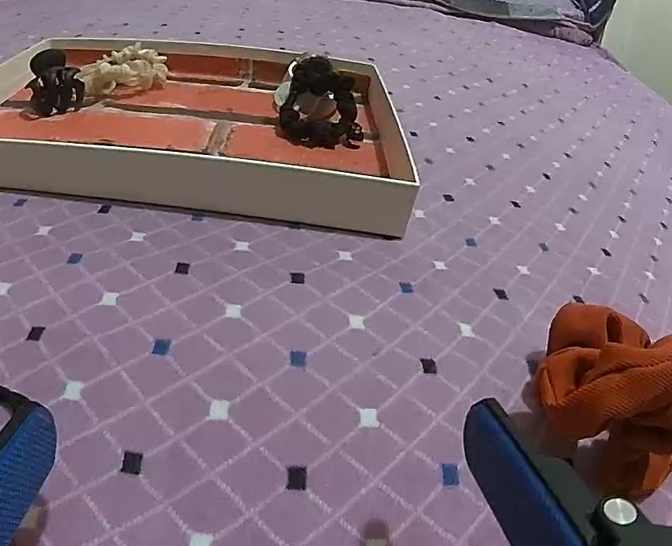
The depth of the point at (578, 275) is 28 centimetres.
The camera is separated from the point at (443, 149) by 39 centimetres.
Straight-line distance, the point at (547, 224) to the point at (458, 109): 20 centimetres.
